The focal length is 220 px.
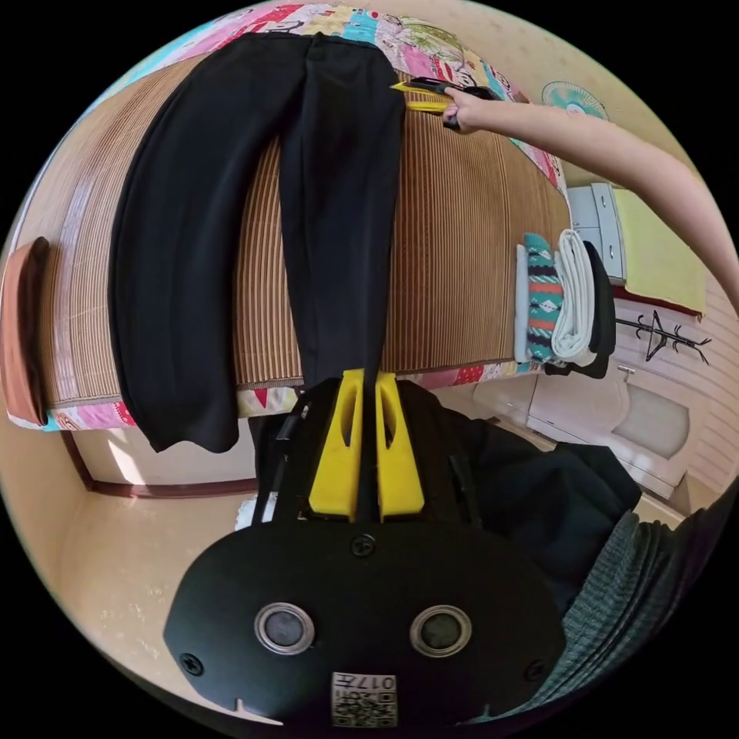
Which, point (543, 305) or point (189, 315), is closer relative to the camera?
point (189, 315)

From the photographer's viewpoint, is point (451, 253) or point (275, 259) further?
point (451, 253)

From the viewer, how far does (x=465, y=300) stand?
43.2cm

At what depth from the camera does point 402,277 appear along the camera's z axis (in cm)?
35.2

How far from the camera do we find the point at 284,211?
231 mm

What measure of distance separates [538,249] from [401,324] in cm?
45.9

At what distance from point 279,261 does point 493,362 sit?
0.55m

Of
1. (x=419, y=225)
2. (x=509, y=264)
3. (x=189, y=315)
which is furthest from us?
(x=509, y=264)

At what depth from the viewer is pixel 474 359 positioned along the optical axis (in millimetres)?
489

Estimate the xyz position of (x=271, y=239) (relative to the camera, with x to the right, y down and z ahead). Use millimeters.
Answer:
(-147, -197, 251)

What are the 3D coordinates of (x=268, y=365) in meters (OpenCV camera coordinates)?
(-0.154, -0.018, 0.293)

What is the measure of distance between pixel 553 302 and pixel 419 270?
1.258 ft

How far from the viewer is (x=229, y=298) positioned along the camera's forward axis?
241 millimetres

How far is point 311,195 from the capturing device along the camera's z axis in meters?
0.23

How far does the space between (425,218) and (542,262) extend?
0.35 m

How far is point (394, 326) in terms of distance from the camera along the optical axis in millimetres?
365

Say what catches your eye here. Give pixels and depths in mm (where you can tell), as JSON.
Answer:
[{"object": "black pants", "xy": [192, 231]}, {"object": "patchwork quilt", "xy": [430, 45]}, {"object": "striped bamboo mat", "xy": [462, 253], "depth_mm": 398}]

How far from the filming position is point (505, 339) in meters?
0.54
